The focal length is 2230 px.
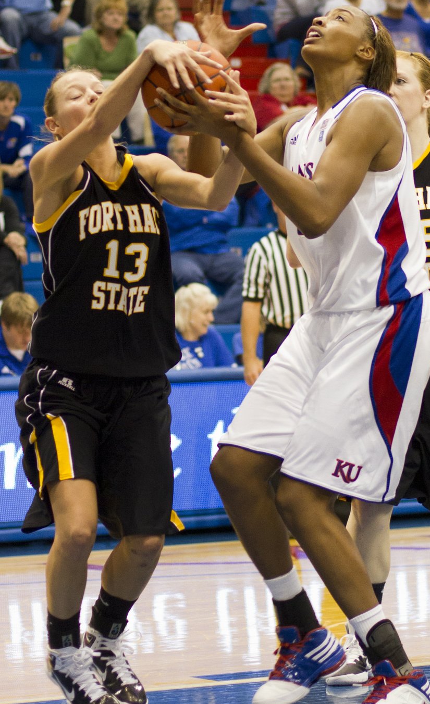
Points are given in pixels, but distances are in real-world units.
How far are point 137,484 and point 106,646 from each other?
0.64 metres

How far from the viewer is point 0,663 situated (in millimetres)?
8155

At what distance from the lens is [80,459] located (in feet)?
21.6

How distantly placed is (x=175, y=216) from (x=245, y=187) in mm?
3524

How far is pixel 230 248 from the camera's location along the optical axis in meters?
20.1

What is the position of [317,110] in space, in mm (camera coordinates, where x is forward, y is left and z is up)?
(6922, -319, 750)

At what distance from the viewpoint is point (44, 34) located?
77.1 ft

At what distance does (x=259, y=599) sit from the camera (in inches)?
395

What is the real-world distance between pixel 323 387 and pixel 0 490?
241 inches

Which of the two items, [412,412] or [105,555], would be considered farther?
[105,555]

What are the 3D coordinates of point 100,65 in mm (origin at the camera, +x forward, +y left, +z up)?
(21197, 1090, 2723)

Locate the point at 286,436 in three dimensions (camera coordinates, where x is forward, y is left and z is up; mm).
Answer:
(6696, -216, -253)

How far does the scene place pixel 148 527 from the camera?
677 cm

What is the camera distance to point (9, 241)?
56.5ft

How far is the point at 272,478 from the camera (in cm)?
792

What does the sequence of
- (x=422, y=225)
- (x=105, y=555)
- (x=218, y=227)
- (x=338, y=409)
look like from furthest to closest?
(x=218, y=227)
(x=105, y=555)
(x=422, y=225)
(x=338, y=409)

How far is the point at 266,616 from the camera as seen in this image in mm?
9393

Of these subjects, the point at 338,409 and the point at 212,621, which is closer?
the point at 338,409

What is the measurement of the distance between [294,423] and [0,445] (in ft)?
18.8

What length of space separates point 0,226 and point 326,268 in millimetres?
11168

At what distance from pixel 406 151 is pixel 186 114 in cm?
78

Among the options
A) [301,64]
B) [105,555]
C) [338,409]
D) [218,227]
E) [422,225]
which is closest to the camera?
[338,409]

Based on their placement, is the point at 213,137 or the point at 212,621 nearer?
the point at 213,137
